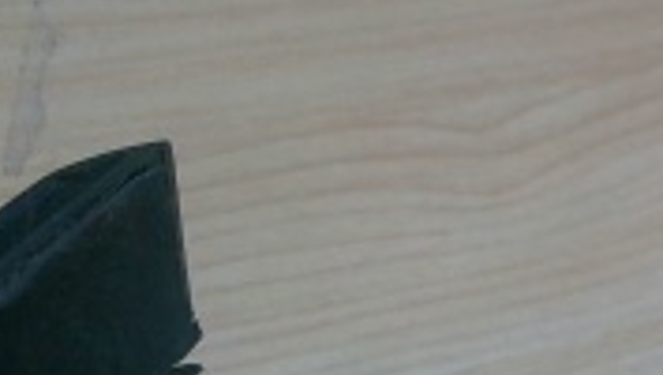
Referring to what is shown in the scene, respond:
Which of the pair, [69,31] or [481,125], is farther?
[69,31]

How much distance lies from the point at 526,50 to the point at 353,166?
0.239 ft

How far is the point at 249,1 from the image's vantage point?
0.29 metres

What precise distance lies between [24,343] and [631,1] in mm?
241

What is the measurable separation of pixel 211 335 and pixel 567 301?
0.248 ft

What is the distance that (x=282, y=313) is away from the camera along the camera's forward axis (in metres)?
0.18

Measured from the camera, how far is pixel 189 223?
0.21 metres

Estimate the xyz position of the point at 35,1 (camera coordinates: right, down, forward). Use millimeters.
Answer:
(-99, -64, 301)

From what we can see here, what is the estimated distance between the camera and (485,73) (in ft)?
0.79

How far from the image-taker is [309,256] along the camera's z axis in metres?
0.19

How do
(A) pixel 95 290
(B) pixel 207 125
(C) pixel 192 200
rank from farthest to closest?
(B) pixel 207 125
(C) pixel 192 200
(A) pixel 95 290

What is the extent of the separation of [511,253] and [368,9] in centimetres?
12.1

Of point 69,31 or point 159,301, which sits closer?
point 159,301

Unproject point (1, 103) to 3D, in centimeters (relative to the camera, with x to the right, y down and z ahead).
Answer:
(-9.2, -2.5, 25.5)

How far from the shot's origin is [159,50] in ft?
0.88

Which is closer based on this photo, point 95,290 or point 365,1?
point 95,290

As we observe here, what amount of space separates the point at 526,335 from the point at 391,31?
127 millimetres

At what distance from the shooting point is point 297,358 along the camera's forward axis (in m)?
0.17

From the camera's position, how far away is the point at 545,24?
25.7cm

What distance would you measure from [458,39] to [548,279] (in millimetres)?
104

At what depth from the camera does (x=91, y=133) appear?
0.786 ft

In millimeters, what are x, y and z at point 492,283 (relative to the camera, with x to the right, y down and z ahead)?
(36, 21, 179)

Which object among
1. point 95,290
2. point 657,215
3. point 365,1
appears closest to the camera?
point 95,290
